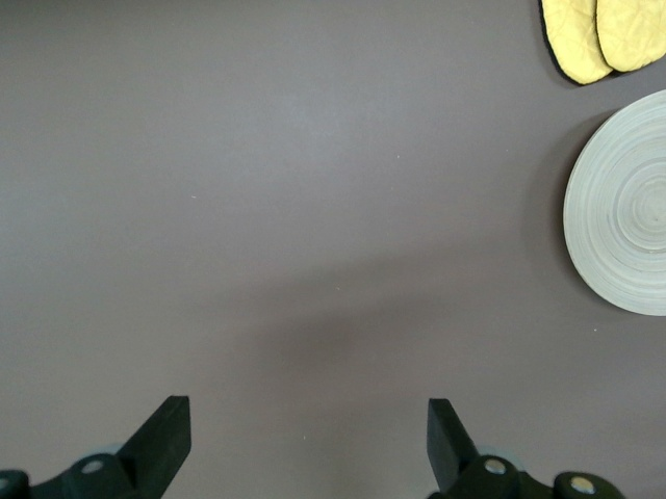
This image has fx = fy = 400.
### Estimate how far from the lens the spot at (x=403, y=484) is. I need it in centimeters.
Approx. 62.0 centimeters

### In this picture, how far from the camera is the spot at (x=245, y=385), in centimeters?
Approx. 58.6 centimeters

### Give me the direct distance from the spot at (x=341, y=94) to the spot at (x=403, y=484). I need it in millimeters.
Approx. 582 millimeters

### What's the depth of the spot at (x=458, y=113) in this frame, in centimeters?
Approx. 52.9 centimeters

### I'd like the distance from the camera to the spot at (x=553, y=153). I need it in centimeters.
Approx. 54.0 centimeters

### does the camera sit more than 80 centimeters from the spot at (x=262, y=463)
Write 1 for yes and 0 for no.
0

